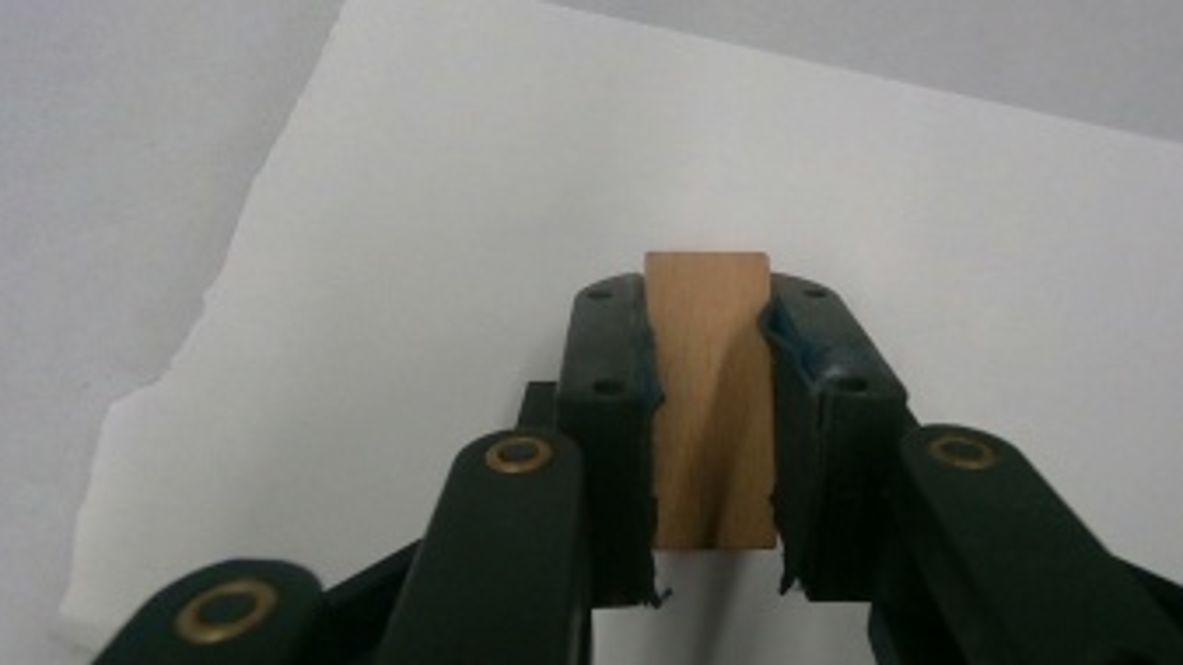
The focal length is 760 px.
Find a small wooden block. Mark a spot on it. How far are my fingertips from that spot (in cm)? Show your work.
Where the fingertips would meet: at (695, 359), depth: about 10.8 cm
Small wooden block: at (705, 285), depth: about 10.0 cm
Forward = object depth - fingertip depth = 10.0 - 10.8 = -0.8 cm
Right of the fingertips: about 0.1 cm
Down from the fingertips: about -0.9 cm
Straight-line distance = sqrt(forward^2 + right^2 + down^2) = sqrt((-0.8)^2 + 0.1^2 + (-0.9)^2) = 1.2 cm
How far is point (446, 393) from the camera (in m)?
0.111
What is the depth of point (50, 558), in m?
0.106
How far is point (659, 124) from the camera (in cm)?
11.8
